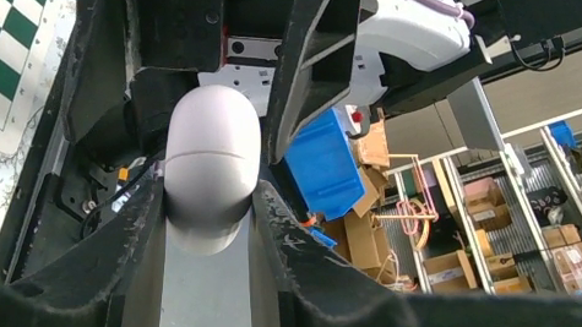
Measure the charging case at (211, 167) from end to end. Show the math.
Real span ≈ 4.4 cm
Edges: (203, 254), (220, 86)
Apparent span = √((220 − 203)² + (254 − 86)²) = 169 px
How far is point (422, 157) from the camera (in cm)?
437.7
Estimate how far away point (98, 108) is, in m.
0.20
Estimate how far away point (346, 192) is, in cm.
97.3
